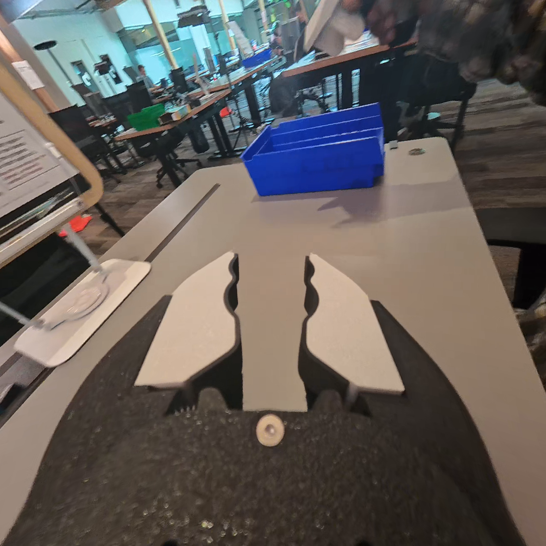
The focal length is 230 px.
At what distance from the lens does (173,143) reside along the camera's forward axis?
8.437 ft

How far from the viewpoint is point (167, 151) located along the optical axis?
8.279 feet

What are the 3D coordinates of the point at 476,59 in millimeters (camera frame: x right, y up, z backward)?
(259, 272, -291)

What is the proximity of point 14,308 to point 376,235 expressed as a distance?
1309 mm

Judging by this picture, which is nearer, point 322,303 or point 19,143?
point 322,303

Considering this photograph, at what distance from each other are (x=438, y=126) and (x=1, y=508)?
2.81 m

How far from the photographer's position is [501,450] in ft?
0.59

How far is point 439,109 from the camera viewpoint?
8.246 ft

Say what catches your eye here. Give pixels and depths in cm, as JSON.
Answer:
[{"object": "grey table", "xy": [369, 266], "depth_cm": 33.9}, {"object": "blue box", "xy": [316, 165], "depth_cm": 47.0}]

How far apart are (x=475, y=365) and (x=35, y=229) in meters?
0.56

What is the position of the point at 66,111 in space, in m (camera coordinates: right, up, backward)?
(-2.731, 2.138, -3.024)

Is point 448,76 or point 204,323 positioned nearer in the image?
point 204,323

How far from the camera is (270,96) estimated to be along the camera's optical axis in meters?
4.00

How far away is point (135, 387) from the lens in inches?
2.38

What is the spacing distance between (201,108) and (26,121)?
93.23 inches

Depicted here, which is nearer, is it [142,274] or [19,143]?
[19,143]

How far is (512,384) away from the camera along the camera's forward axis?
0.20 m

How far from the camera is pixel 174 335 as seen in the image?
2.95 inches
